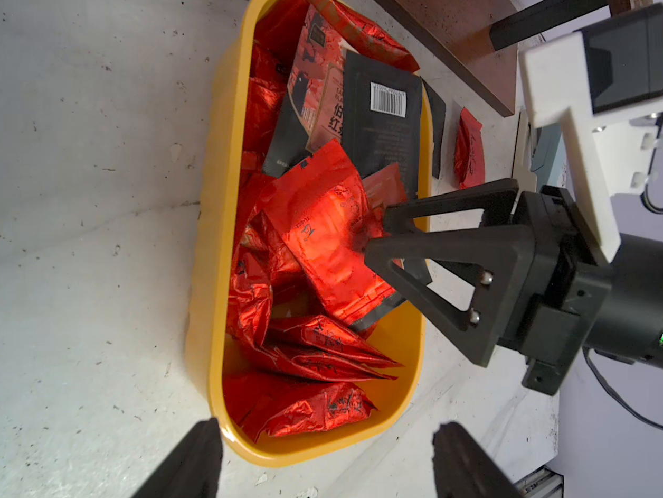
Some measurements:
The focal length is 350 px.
**Question:** What's the z-distance of point (143, 374) from the camera?
**Answer:** 0.198 m

**Question:** How far from the camera would you say point (301, 419) is?
**Answer:** 0.192 m

**Question:** Please give distance of point (240, 258) from point (301, 419).
**Answer:** 0.087 m

**Question:** Estimate the camera's range to point (406, 104).
**Answer:** 0.247 m

**Question:** Calculate the distance from point (143, 374) to point (447, 304).
**Answer:** 0.169 m

